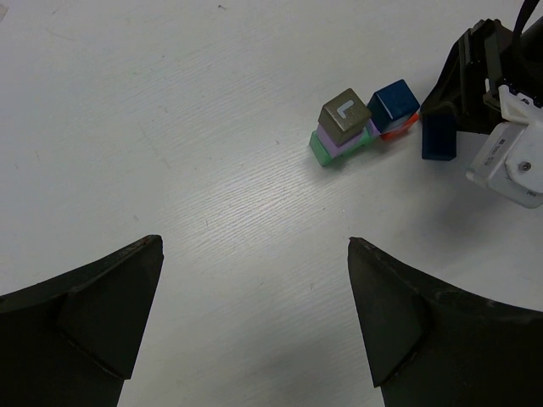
(1) Does the grey cube seen at x=344, y=118 have a width smaller than 0.08 m?
Solution: yep
(2) To move the grey cube seen at x=344, y=118 onto the spot where the blue cube seen at x=393, y=103 is, which way and how far in camera left/right, up/down and forward/back?
Solution: right 0.045 m, up 0.017 m and forward 0.017 m
